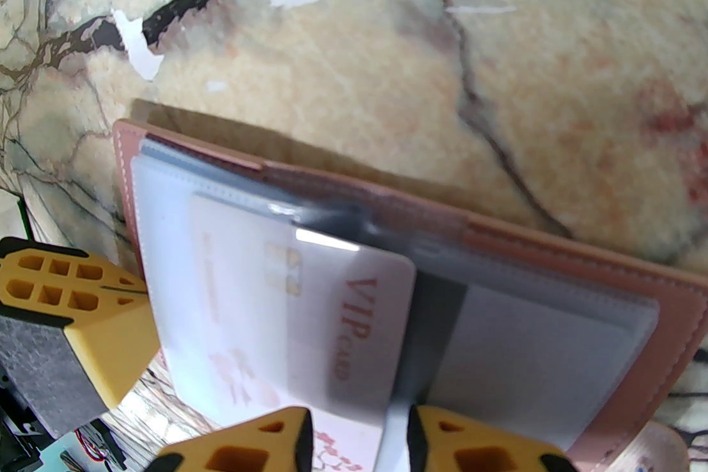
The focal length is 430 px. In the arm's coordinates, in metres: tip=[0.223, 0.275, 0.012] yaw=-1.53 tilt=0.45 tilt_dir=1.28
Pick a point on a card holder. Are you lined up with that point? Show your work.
Card holder: pixel (635, 307)
Going straight down, the gripper lands at: (374, 390)
Offset right in the picture ≈ 0.050 m
Offset up in the picture ≈ 0.031 m
Picture right, in the arm's axes = (cos(yaw), sin(yaw)) = (cos(-1.53), sin(-1.53)) = (0.041, -0.999)
Picture up, in the arm's axes = (-sin(yaw), cos(yaw)) = (0.999, 0.041)
Move = offset right × picture right + offset up × picture up = 0.050 × (0.041, -0.999) + 0.031 × (0.999, 0.041) = (0.033, -0.049) m
Target = tip + move = (0.223, 0.275) + (0.033, -0.049) = (0.256, 0.226) m
Length of the move = √(0.033² + (-0.049)²) = 0.059 m
Lined up (within 0.02 m)? 0.059 ≥ 0.02, so no
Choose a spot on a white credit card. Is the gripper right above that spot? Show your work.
White credit card: pixel (354, 318)
Going straight down, the gripper lands at: (374, 390)
Offset right in the picture ≈ -0.004 m
Offset up in the picture ≈ 0.020 m
Picture right, in the arm's axes = (cos(yaw), sin(yaw)) = (cos(-1.53), sin(-1.53)) = (0.041, -0.999)
Picture up, in the arm's axes = (-sin(yaw), cos(yaw)) = (0.999, 0.041)
Move = offset right × picture right + offset up × picture up = -0.004 × (0.041, -0.999) + 0.020 × (0.999, 0.041) = (0.020, 0.005) m
Target = tip + move = (0.223, 0.275) + (0.020, 0.005) = (0.243, 0.280) m
Length of the move = √(0.020² + 0.005²) = 0.021 m
Lined up (within 0.02 m)? 0.021 ≥ 0.02, so no
